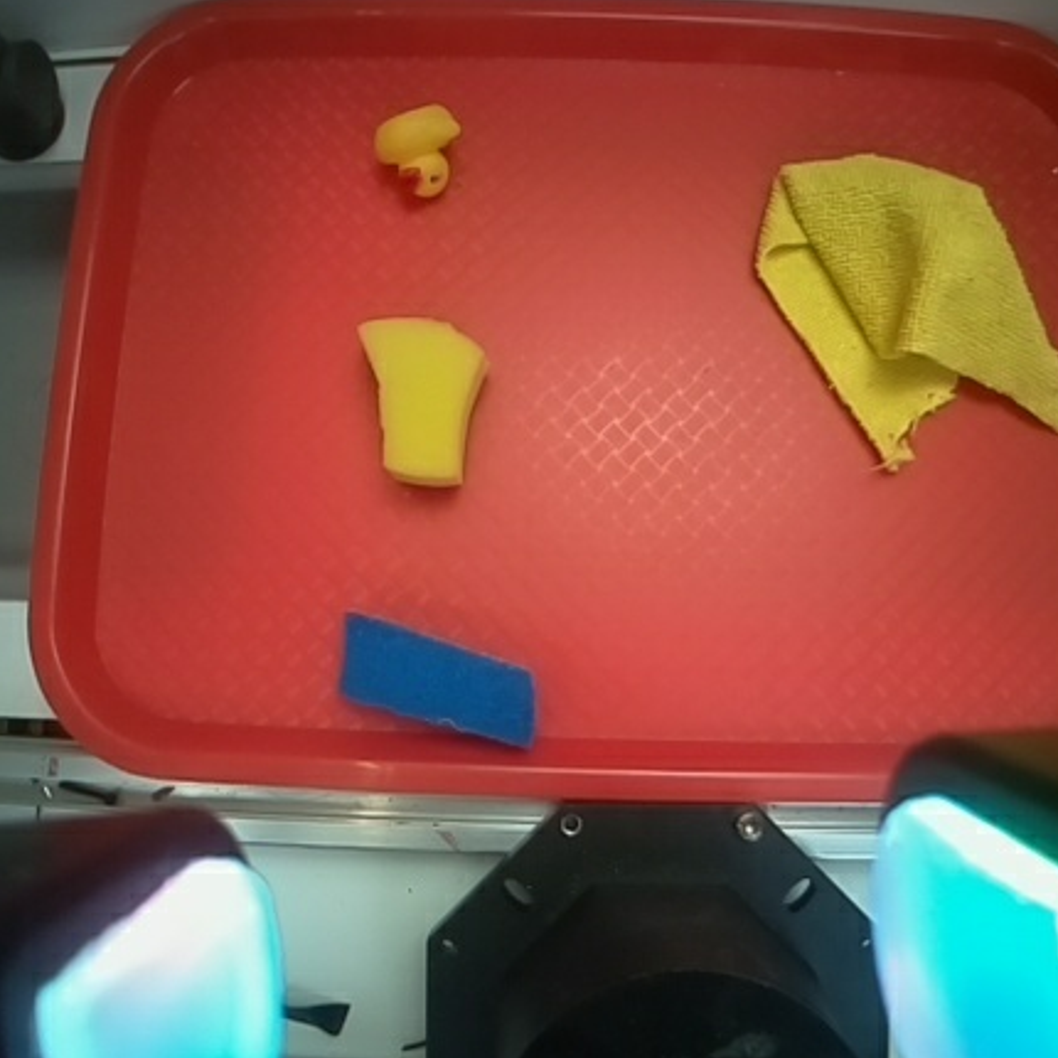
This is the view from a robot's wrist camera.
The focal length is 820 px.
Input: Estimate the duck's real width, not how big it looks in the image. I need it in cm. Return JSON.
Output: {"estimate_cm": 2.6}
